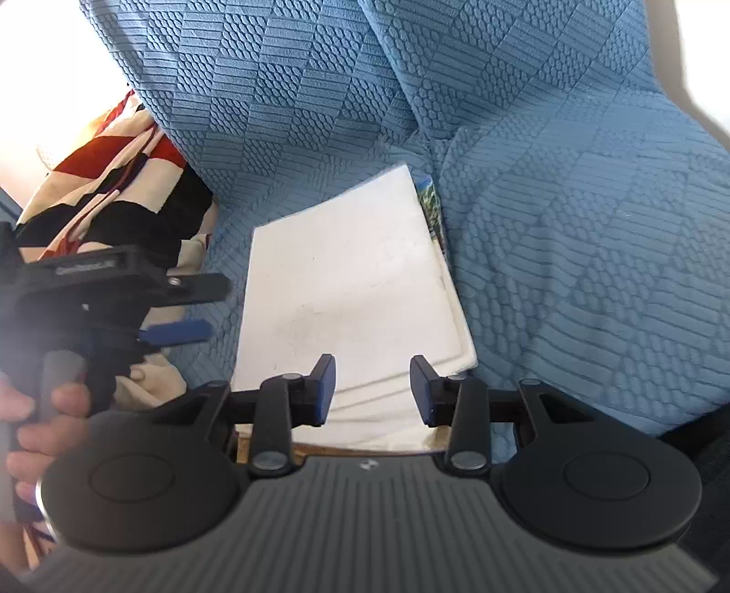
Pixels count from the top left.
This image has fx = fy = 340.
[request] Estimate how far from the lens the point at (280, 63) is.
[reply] approximately 350mm
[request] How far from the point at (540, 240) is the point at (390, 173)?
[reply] approximately 147mm
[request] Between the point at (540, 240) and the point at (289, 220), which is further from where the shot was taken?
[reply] the point at (289, 220)
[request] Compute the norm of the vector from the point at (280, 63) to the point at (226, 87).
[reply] approximately 86mm
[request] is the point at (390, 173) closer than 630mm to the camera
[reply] yes
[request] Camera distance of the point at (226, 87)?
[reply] approximately 373mm
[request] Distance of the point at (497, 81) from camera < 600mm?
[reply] yes
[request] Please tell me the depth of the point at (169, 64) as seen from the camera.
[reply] approximately 336mm
